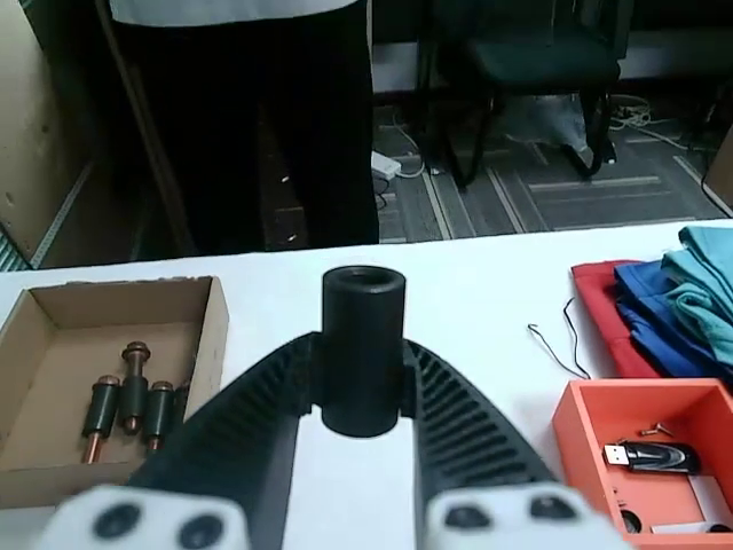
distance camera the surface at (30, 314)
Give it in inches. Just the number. 16.0
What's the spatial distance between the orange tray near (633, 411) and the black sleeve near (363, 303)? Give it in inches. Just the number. 12.1
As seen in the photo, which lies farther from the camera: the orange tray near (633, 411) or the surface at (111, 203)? surface at (111, 203)
